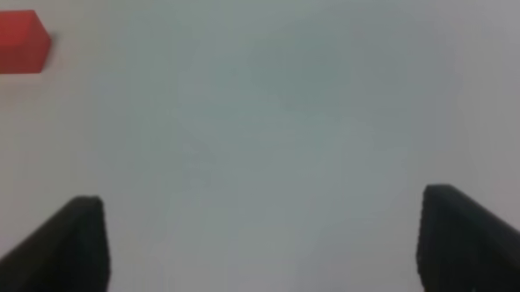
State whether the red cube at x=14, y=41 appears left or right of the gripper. left
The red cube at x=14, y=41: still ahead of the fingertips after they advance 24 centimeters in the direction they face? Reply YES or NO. YES
